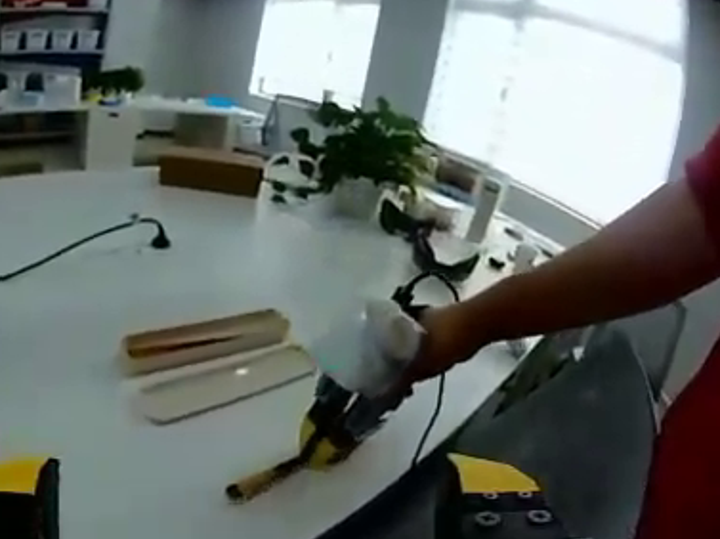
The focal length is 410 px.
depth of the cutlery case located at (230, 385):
45 cm
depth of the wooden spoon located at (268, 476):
35 cm
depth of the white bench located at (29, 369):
34 cm
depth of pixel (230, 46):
450 cm
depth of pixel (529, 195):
242 cm
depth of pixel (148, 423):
36 cm
